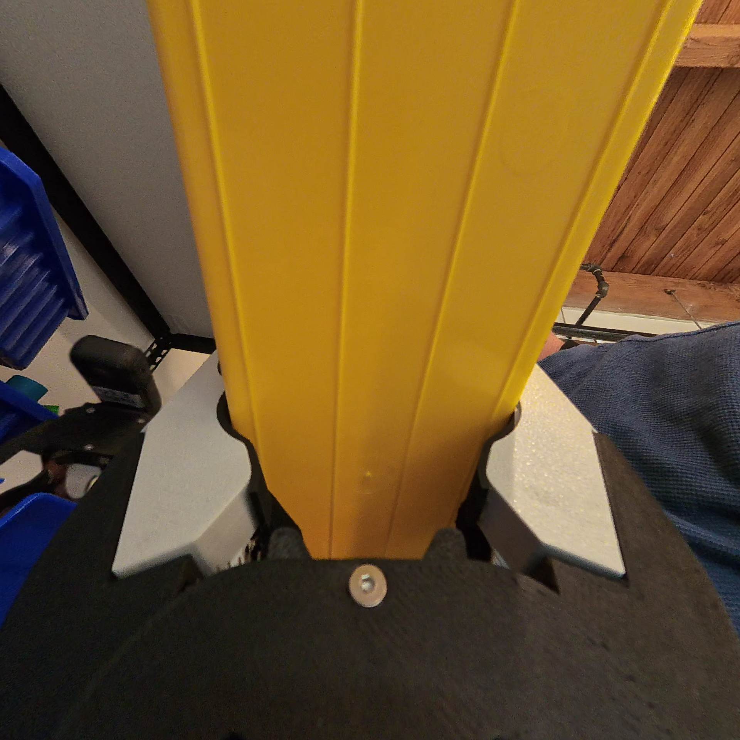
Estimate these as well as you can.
Query: Depth of the surface at x=404, y=529 from the viewer?
Result: ~0.116 metres
Query: checking depth order, the surface at x=664, y=231 or the surface at x=409, y=309 nearer the camera?
Result: the surface at x=409, y=309
Query: Between the surface at x=291, y=300 and the surface at x=308, y=458, which is nearer the lens?
Result: the surface at x=291, y=300
Query: For the log: distance between the surface at x=664, y=231 and the surface at x=219, y=559?
Result: ~2.864 metres
